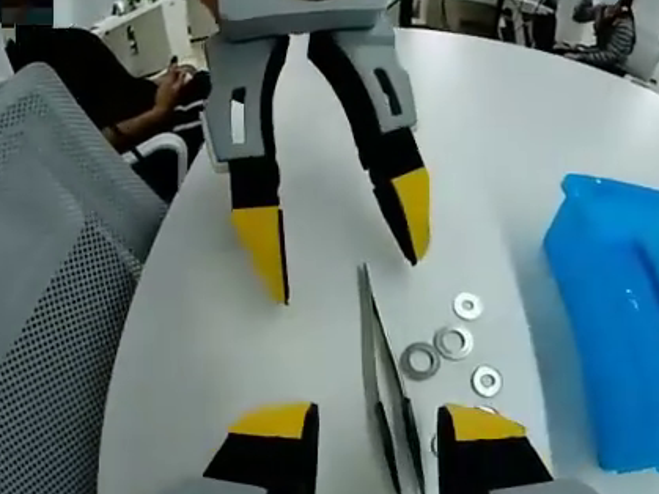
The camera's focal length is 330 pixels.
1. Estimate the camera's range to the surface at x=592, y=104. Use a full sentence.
The camera sees the surface at x=592, y=104 at a depth of 339 millimetres.
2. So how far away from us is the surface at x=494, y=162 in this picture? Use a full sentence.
The distance between the lens and the surface at x=494, y=162 is 241 millimetres.
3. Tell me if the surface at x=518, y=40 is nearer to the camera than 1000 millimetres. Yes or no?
no
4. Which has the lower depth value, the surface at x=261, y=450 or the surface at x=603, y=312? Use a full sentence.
In this photo, of the surface at x=261, y=450 and the surface at x=603, y=312, the one closer to the camera is the surface at x=261, y=450.
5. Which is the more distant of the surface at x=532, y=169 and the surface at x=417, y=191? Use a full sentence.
Given the surface at x=532, y=169 and the surface at x=417, y=191, the farther one from the lens is the surface at x=532, y=169.
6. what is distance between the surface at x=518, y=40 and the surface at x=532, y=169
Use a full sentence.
The estimated distance from the surface at x=532, y=169 to the surface at x=518, y=40 is 2148 millimetres.
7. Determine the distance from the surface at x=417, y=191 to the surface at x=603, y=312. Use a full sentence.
A straight line from the surface at x=417, y=191 to the surface at x=603, y=312 would be 114 millimetres long.
